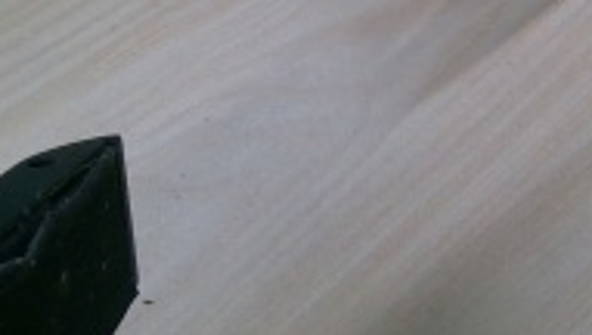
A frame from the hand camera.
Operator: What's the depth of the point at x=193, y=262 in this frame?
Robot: The camera is 0.173 metres from the point at x=193, y=262.
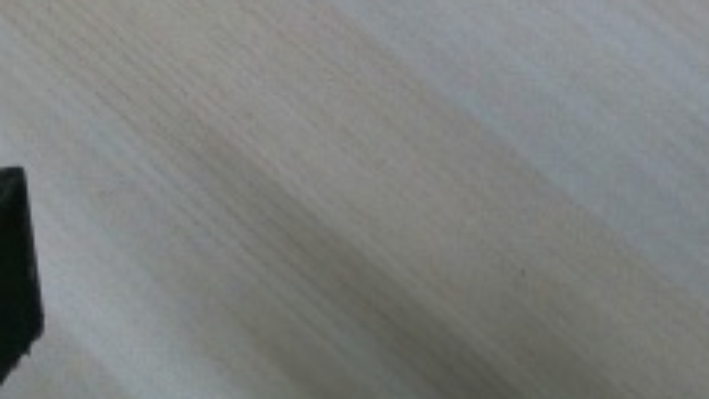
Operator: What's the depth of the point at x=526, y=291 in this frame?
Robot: The camera is 0.139 metres from the point at x=526, y=291.
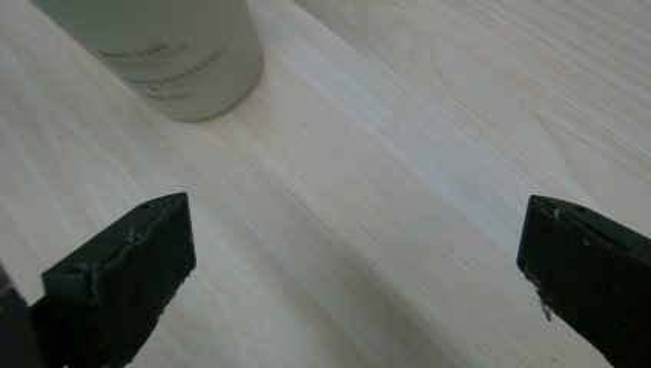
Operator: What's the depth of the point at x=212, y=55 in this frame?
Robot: The camera is 0.159 metres from the point at x=212, y=55.
